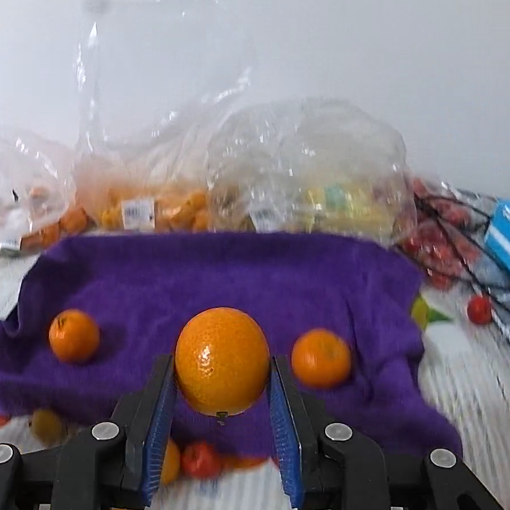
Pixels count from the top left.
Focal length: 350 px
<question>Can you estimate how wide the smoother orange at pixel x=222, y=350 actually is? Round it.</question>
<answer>~3 cm</answer>
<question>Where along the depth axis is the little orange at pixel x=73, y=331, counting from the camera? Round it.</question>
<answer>~26 cm</answer>
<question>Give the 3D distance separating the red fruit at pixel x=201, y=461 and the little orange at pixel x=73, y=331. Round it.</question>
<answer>~14 cm</answer>
